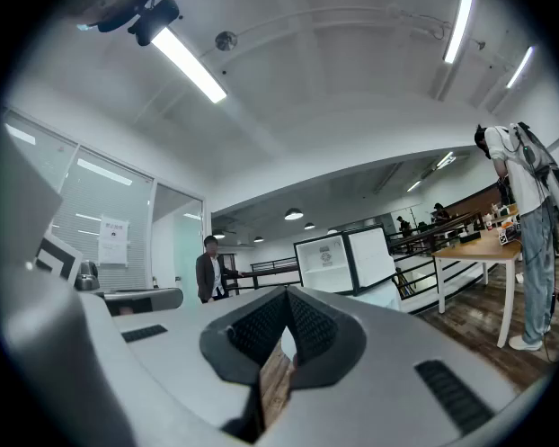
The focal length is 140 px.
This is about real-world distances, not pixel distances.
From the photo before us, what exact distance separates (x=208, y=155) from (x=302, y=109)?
209.6 cm

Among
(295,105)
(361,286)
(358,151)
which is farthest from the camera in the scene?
(295,105)

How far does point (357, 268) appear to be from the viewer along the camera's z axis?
805 millimetres

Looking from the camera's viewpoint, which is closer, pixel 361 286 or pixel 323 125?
pixel 361 286

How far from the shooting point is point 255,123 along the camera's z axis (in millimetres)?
2286

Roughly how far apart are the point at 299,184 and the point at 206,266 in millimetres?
1753

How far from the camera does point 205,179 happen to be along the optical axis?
2.35 metres

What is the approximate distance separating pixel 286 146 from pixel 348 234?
6.096 feet

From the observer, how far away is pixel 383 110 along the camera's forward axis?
1.56 m

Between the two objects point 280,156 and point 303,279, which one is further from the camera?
point 280,156

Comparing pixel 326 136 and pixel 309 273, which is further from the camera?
pixel 326 136

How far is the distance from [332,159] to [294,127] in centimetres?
99.5

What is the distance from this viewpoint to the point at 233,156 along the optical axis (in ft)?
8.04

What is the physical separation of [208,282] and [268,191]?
155.0 cm

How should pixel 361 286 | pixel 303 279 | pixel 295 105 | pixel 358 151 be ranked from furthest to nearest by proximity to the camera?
pixel 295 105 → pixel 358 151 → pixel 303 279 → pixel 361 286

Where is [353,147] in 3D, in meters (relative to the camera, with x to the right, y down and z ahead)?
(1.077, -1.118, 1.673)

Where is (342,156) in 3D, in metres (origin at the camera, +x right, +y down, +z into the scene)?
(0.897, -0.962, 1.706)

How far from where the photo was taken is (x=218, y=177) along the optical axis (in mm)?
2480

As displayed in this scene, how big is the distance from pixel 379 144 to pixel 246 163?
2.19m

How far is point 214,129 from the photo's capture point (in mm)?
2213

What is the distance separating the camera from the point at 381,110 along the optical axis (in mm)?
1572

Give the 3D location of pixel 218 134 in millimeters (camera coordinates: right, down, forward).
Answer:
(-1244, -1793, 2346)

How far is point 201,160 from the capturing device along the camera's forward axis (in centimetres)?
234.3
